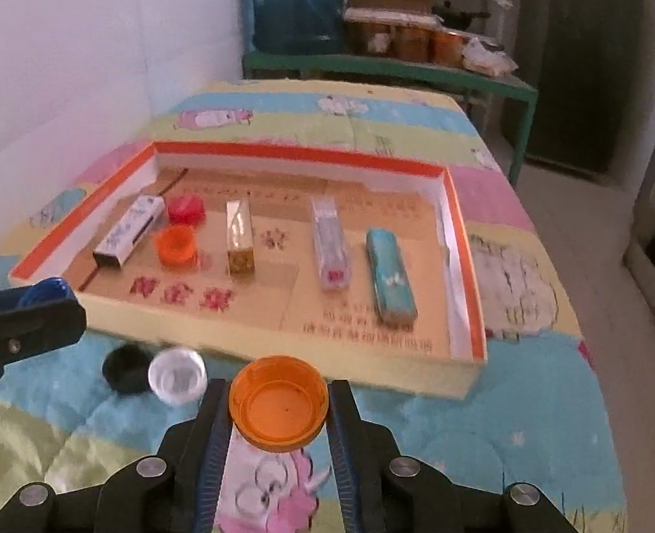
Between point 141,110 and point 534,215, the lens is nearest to point 141,110.
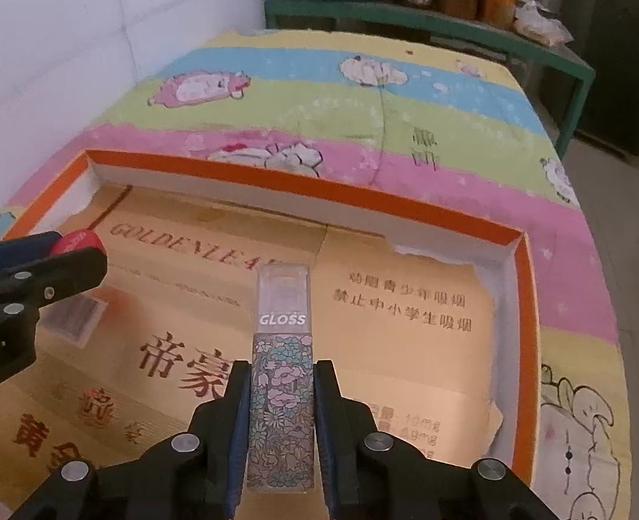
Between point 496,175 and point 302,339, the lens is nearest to point 302,339.
